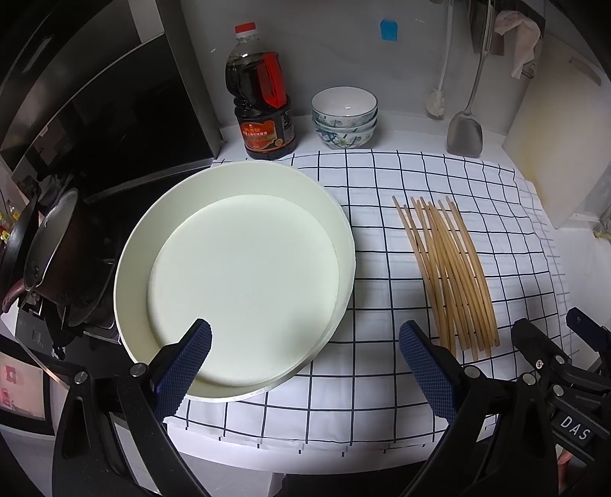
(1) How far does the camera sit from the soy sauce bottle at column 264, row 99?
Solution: Depth: 31.3cm.
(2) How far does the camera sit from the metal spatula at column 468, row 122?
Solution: Depth: 32.6cm.
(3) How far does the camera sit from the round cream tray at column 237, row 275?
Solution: Depth: 27.6cm.
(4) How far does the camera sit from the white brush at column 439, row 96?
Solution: Depth: 34.3cm.
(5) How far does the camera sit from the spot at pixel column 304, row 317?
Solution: Depth: 24.6cm.
